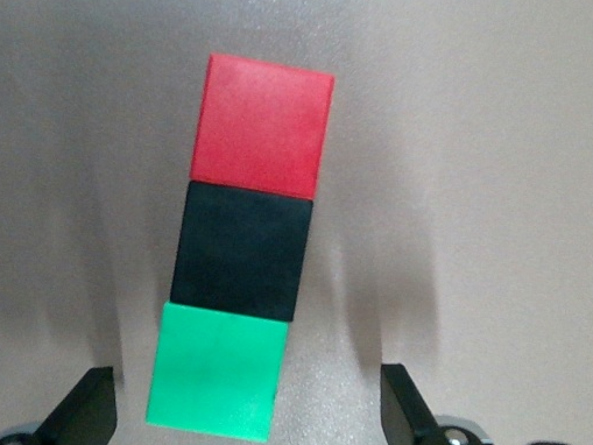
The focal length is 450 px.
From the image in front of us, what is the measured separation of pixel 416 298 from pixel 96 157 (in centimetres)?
11.9

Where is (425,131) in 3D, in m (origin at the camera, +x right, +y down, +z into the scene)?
(0.044, -0.031, 0.155)

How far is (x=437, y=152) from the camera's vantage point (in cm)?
15.5

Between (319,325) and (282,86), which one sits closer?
(282,86)

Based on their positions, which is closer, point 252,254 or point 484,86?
point 252,254

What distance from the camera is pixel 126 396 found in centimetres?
15.4

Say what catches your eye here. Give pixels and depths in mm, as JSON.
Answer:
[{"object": "red cube", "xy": [265, 126], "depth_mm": 113}]

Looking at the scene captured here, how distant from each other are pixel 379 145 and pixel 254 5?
63 millimetres

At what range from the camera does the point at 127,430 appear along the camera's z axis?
155 millimetres

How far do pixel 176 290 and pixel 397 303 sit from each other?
0.257 feet

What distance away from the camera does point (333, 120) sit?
0.152 meters

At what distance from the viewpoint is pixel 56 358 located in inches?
5.98

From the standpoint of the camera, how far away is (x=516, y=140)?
0.157m

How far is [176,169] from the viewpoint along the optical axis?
0.150 meters

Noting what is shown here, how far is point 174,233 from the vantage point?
0.151m

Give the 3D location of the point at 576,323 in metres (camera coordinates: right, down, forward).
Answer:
(0.098, 0.035, 0.162)

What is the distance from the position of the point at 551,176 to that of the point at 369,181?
63 mm
